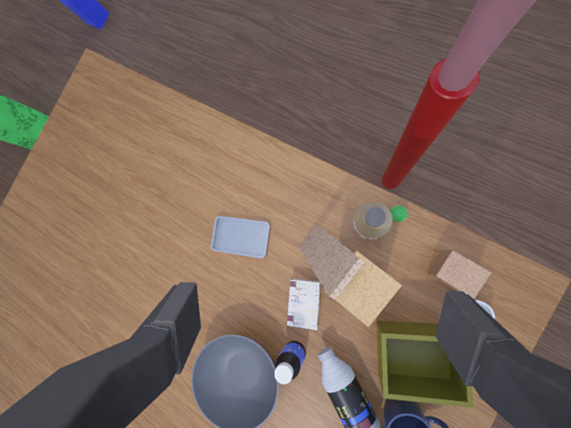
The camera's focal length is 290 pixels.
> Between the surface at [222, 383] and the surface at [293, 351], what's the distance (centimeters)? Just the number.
19
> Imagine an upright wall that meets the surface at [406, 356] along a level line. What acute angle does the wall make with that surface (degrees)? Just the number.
90
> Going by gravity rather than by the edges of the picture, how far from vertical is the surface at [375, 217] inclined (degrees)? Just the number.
90
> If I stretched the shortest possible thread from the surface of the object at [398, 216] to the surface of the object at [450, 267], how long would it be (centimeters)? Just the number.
9
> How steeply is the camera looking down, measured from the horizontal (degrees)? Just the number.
76
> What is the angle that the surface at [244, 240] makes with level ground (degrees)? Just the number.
0
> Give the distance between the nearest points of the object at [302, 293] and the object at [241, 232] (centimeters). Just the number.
7
